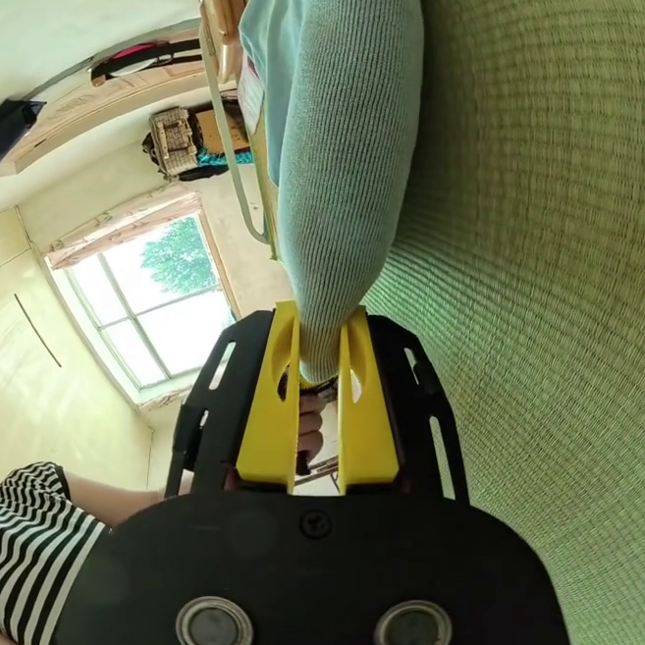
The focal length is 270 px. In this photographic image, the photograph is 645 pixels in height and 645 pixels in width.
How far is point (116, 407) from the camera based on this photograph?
145.33 inches

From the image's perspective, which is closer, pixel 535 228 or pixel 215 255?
pixel 535 228

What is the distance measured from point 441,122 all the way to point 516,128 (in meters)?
0.06

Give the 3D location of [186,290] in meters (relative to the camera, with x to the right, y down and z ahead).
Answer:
(-1.980, -0.458, 3.683)

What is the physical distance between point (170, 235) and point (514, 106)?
387.1 centimetres

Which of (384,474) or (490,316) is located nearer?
(384,474)

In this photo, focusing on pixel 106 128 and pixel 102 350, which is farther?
pixel 102 350

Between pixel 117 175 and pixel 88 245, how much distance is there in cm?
100.4

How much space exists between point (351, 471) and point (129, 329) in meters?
4.71

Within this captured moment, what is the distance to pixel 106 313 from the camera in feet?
11.25

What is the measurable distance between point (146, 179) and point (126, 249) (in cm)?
106.0

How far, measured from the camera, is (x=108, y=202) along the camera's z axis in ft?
8.14

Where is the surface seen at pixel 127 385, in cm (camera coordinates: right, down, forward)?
(-335.0, 110.7, 396.5)

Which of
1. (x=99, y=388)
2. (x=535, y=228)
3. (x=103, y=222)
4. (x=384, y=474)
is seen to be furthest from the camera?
(x=99, y=388)

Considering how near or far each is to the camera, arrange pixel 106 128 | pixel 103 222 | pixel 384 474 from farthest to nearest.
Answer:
1. pixel 103 222
2. pixel 106 128
3. pixel 384 474

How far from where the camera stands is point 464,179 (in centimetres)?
14.8

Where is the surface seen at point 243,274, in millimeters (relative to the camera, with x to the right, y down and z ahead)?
(-1094, -663, 3693)

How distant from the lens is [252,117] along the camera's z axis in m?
0.67

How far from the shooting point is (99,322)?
345.4 cm

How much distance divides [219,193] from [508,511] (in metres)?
3.61

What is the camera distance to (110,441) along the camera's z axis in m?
3.28

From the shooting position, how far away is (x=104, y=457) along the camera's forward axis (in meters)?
3.01

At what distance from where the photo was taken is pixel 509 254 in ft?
0.46
